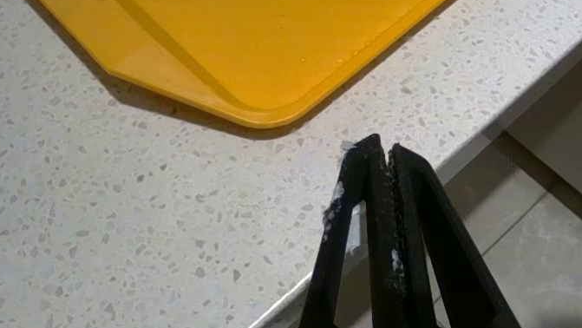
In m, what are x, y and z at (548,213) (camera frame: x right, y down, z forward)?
(0.521, 0.100, 1.099)

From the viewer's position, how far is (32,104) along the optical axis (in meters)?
0.28

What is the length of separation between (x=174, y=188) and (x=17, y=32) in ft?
0.42

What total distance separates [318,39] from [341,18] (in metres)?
0.02

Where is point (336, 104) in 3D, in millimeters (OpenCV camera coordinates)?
(22, -28, 268)

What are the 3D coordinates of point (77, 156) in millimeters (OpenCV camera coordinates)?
(-97, -3, 267)

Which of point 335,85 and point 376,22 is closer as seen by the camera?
point 335,85

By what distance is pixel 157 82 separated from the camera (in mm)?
251

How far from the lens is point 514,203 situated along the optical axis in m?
1.12

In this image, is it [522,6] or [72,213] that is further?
[522,6]

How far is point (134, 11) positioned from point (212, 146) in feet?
0.29

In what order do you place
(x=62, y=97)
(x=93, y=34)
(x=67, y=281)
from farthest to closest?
(x=62, y=97), (x=93, y=34), (x=67, y=281)

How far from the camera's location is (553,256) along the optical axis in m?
1.06

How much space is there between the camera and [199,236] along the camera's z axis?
0.24 metres

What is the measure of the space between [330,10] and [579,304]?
959 mm

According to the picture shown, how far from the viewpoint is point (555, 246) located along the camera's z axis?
1.07 m

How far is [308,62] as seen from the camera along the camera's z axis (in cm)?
27.8

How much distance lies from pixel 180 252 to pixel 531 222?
1008 mm

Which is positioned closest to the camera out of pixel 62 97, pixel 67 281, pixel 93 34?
pixel 67 281

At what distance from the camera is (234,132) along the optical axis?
0.27m

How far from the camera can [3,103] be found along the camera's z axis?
284mm
